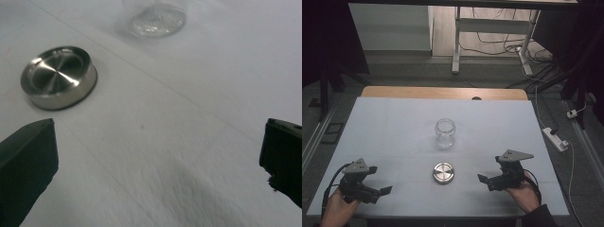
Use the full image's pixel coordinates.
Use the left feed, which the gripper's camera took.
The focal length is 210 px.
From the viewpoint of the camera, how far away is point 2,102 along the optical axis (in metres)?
0.203

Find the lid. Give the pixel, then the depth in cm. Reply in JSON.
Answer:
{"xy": [59, 76], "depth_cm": 19.1}

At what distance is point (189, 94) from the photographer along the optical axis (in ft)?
0.615

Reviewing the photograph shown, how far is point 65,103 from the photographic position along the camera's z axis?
18.5cm

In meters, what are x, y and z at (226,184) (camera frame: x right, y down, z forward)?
(0.051, 0.048, 0.142)

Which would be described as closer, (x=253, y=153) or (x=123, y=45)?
(x=253, y=153)

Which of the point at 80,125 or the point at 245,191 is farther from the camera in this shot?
the point at 80,125

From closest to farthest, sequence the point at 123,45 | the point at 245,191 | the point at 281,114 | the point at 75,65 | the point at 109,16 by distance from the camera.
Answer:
1. the point at 245,191
2. the point at 281,114
3. the point at 75,65
4. the point at 123,45
5. the point at 109,16

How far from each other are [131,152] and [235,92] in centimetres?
10.5

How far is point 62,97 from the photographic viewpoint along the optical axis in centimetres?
18.0

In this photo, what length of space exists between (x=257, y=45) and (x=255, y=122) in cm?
9.6

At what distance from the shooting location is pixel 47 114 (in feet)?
0.618

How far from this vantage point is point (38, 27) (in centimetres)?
27.8

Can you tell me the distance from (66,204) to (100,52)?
16.4 cm

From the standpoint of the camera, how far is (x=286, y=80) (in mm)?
188

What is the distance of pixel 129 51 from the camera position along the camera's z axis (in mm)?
230

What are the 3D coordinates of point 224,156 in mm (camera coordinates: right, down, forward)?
(54, 31, 153)

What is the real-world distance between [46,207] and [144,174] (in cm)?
7.3
